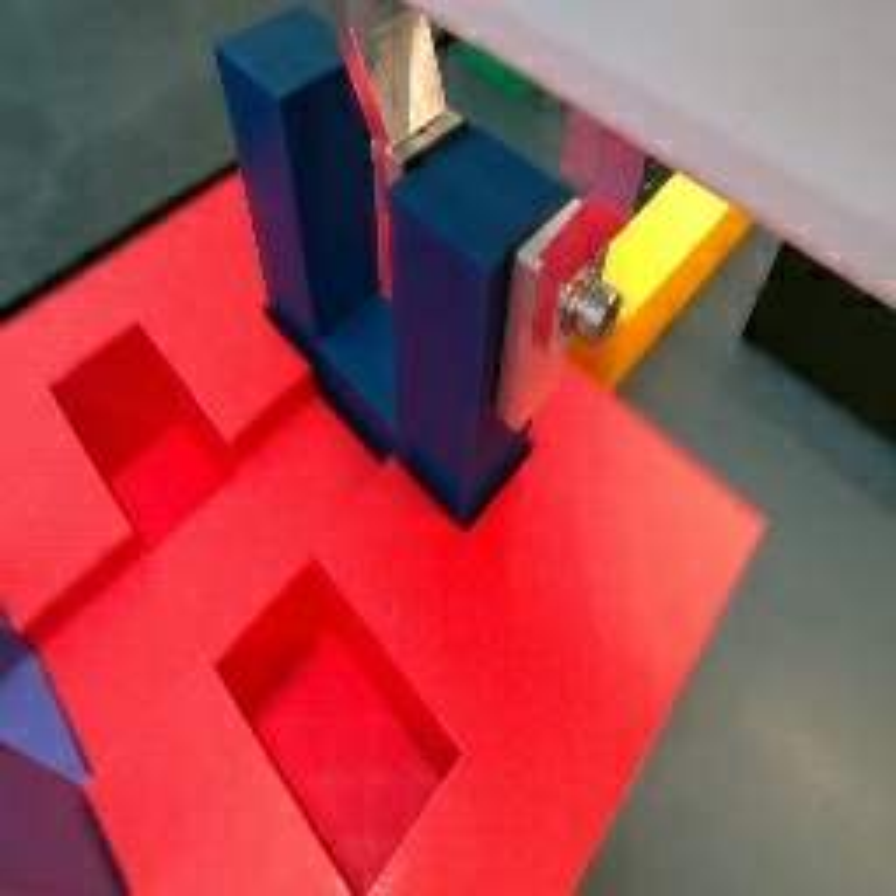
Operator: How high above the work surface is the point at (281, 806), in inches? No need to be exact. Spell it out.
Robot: Two inches
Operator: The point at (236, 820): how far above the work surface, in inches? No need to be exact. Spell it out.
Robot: Two inches
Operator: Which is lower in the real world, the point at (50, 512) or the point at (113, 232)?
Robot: The point at (113, 232)
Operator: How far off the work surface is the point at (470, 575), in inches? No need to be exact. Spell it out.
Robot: Two inches
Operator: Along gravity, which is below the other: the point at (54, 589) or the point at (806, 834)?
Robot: The point at (806, 834)
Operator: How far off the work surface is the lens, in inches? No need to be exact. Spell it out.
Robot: Eight inches
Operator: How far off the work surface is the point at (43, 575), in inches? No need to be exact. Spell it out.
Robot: Two inches
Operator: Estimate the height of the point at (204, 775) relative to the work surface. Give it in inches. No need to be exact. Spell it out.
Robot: Two inches
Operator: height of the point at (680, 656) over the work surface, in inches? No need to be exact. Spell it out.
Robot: Two inches
